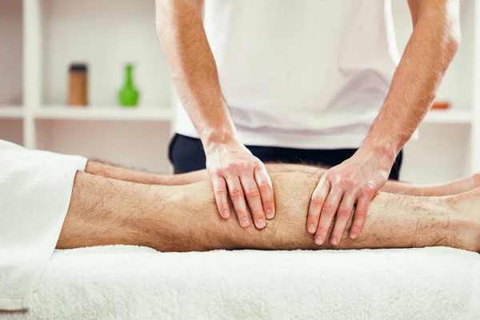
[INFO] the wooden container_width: 8 cm
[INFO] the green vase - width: 8 cm
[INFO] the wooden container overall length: 18 cm
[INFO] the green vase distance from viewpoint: 367 cm
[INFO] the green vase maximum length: 18 cm
